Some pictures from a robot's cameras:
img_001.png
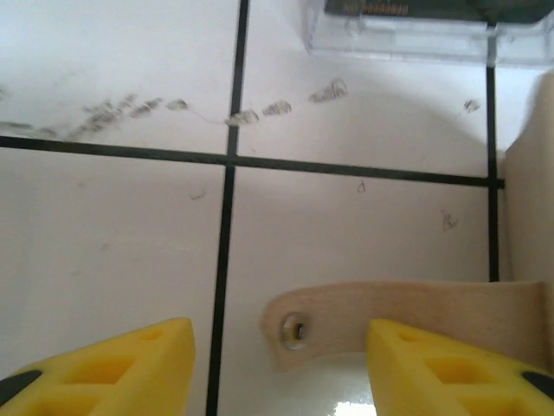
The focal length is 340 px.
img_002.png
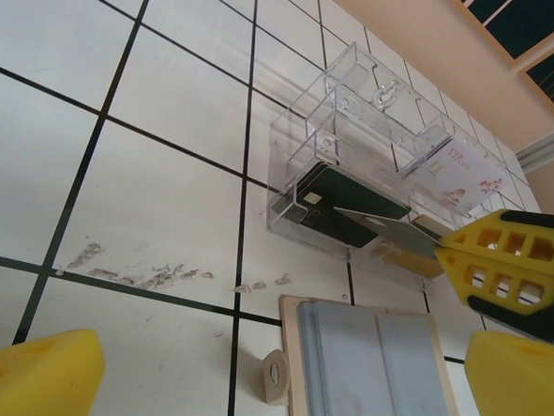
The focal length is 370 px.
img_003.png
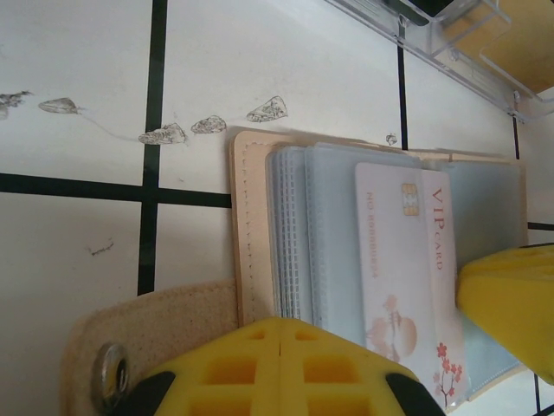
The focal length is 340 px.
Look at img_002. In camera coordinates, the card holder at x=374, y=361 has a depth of ten inches.
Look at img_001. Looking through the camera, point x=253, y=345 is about five inches away.
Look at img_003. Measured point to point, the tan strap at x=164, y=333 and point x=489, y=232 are six inches apart.
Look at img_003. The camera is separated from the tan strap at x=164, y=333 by three inches.
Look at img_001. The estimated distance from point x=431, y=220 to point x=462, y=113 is two inches.
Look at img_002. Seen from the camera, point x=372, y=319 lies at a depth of ten inches.
